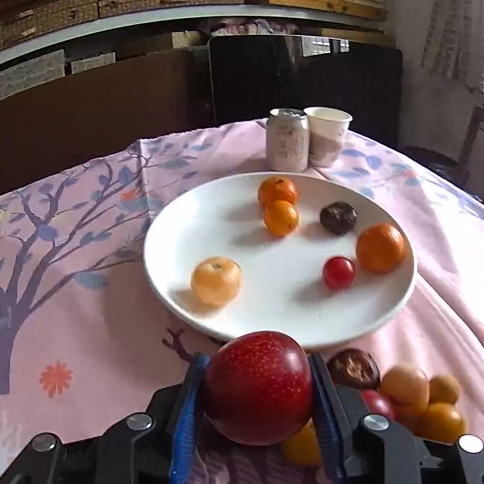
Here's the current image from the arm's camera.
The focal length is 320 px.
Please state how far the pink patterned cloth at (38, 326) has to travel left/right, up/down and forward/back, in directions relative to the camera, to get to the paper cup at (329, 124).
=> Right 31.3 cm, up 27.1 cm, forward 17.0 cm
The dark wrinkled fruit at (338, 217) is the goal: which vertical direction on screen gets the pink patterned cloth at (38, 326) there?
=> Up
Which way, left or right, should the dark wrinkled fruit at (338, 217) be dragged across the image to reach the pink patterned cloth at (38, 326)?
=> Left
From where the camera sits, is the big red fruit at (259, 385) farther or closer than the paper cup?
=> Closer
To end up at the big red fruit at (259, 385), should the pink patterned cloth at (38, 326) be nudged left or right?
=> Right
